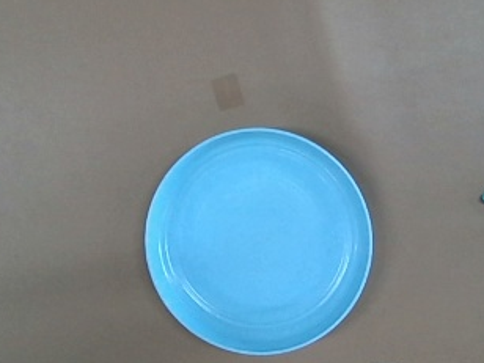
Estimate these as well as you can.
Input: I'm wondering whether the blue plate is less wide than 47 centimetres. Format: JSON
Output: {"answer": true}
